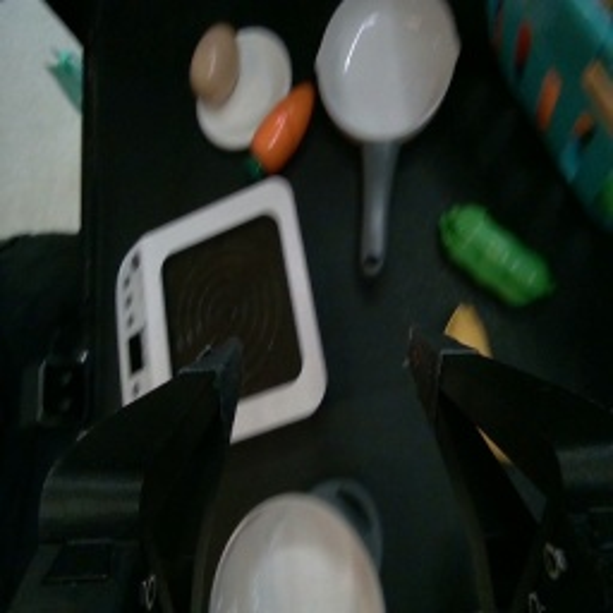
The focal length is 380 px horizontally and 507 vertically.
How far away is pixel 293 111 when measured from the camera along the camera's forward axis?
37.4 cm

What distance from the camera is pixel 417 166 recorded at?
1.192ft

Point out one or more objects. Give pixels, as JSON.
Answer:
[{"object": "toy scale", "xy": [207, 295]}]

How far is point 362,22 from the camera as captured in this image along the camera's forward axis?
0.384 m

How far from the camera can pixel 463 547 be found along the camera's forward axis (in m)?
0.300

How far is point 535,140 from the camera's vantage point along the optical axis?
34.1 cm

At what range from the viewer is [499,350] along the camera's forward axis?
31.9cm

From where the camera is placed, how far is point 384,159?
1.149ft
